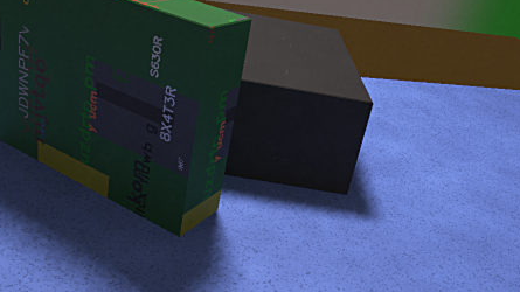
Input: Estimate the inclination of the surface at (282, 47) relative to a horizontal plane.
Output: Around 0°
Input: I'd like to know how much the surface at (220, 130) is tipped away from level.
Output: Around 90°
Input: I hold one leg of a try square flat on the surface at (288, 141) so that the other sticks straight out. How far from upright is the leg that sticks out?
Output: Around 90°
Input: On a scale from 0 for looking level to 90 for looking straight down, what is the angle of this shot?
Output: Around 26°
